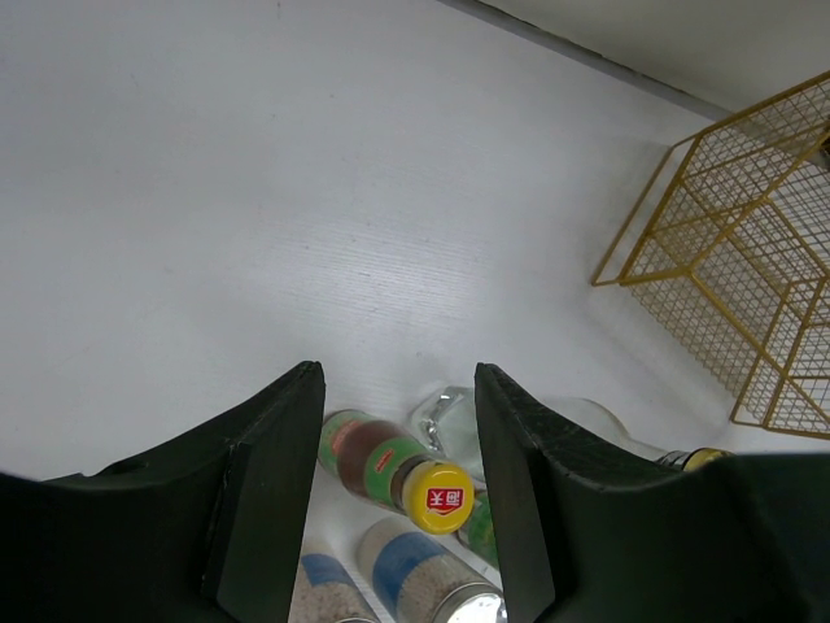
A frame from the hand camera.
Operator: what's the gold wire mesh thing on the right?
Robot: a wire basket
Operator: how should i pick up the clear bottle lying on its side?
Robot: gently, around its body
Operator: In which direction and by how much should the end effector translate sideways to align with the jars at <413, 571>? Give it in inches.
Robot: right: 0.1
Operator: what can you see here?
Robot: a gold wire basket, a clear bottle, a yellow-capped jar and some other containers on a pale surface, with two black gripper fingers in front.
